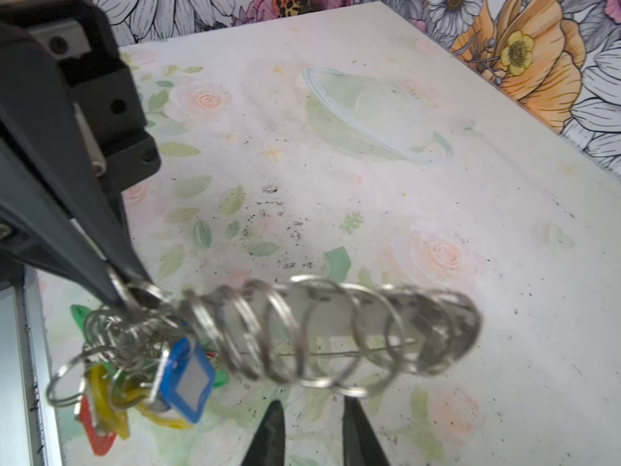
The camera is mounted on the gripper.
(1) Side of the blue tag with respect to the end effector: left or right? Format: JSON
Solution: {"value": "left"}
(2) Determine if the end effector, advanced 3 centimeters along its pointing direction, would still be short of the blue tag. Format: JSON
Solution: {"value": false}
